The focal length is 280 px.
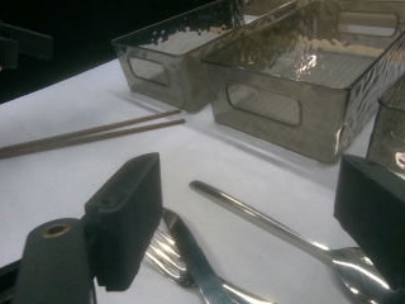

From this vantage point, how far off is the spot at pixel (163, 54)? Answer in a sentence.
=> The estimated depth of the spot at pixel (163, 54) from the camera is 322 mm.
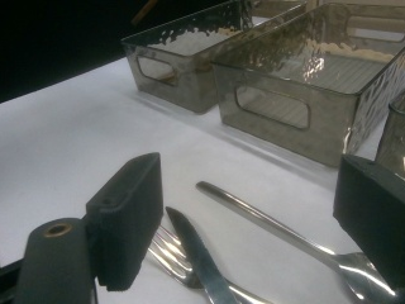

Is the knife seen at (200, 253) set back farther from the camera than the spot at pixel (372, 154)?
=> no
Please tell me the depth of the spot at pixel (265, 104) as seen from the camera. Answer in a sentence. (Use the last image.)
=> Looking through the camera, the spot at pixel (265, 104) is about 346 mm away.
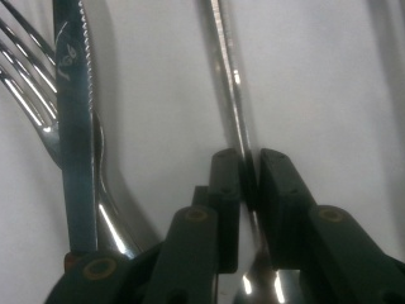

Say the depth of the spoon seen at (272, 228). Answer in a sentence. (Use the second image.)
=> The spoon seen at (272, 228) sits 208 mm from the camera.
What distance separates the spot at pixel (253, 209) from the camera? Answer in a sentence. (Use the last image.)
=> The camera sees the spot at pixel (253, 209) at a depth of 94 mm.
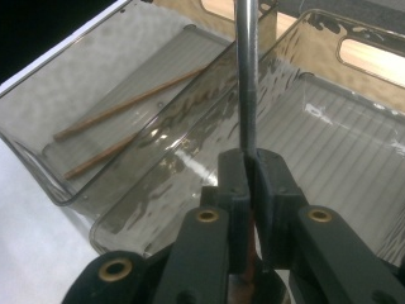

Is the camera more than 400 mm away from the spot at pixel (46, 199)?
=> no
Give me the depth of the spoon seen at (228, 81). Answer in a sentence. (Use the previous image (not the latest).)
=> The range from the camera to the spoon seen at (228, 81) is 106 mm.
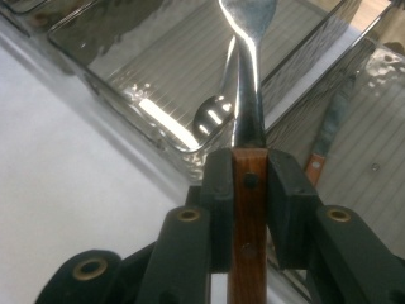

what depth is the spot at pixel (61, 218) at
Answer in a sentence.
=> In camera coordinates, the spot at pixel (61, 218) has a depth of 239 mm.
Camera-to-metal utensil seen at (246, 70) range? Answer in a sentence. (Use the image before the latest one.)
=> From the lens, the metal utensil seen at (246, 70) is about 85 mm away.
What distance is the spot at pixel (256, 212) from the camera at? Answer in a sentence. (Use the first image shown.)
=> The distance from the camera to the spot at pixel (256, 212) is 219 mm.
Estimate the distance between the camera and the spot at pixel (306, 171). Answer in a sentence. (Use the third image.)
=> The spot at pixel (306, 171) is at a depth of 108 mm.
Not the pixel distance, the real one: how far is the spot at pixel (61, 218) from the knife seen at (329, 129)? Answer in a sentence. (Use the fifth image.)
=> The Euclidean distance from the spot at pixel (61, 218) to the knife seen at (329, 129) measures 247 mm.
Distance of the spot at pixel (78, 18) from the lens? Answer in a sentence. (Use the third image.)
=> The camera sees the spot at pixel (78, 18) at a depth of 96 mm.
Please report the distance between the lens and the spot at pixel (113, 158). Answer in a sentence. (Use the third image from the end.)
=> The camera depth at the spot at pixel (113, 158) is 112 mm.
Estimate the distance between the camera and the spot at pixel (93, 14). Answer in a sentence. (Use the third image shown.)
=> The spot at pixel (93, 14) sits 106 mm from the camera.
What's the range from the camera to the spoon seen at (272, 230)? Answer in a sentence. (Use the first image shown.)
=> In camera coordinates, the spoon seen at (272, 230) has a depth of 203 mm.
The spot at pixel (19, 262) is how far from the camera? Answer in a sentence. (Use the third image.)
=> Along the camera's viewing axis, the spot at pixel (19, 262) is 120 mm out.
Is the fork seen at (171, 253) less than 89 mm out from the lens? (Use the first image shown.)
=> no
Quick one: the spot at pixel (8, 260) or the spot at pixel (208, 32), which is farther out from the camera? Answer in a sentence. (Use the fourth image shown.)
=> For the spot at pixel (208, 32) versus the spot at pixel (8, 260), the deeper object is the spot at pixel (208, 32).
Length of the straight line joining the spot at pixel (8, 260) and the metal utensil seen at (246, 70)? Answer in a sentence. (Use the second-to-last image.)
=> The vector from the spot at pixel (8, 260) to the metal utensil seen at (246, 70) has a length of 298 mm.
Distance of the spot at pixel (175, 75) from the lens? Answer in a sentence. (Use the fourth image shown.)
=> The spot at pixel (175, 75) appears at a camera distance of 344 mm.
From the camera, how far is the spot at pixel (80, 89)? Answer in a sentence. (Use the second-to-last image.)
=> The spot at pixel (80, 89) sits 327 mm from the camera.
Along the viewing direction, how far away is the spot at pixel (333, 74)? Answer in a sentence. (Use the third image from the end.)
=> The depth of the spot at pixel (333, 74) is 103 mm.
